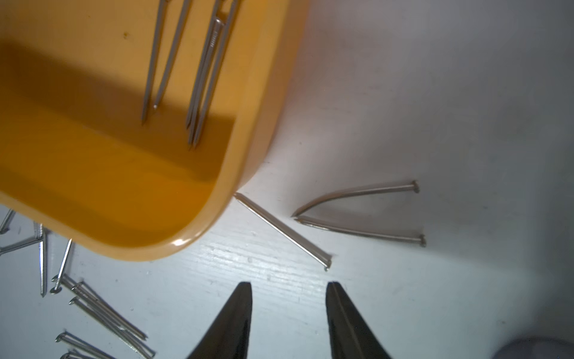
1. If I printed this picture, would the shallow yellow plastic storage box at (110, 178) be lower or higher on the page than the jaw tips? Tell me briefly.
The shallow yellow plastic storage box at (110, 178) is higher in the picture.
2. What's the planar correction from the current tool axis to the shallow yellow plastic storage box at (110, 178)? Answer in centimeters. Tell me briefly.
Move 9.8 centimetres left and 3.8 centimetres up.
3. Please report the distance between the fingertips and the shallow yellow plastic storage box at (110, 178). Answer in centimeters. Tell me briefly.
Roughly 11.0 centimetres.
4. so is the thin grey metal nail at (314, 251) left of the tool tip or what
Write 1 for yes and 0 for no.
0
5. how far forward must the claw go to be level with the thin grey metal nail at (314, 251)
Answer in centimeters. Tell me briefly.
3.5 centimetres more.
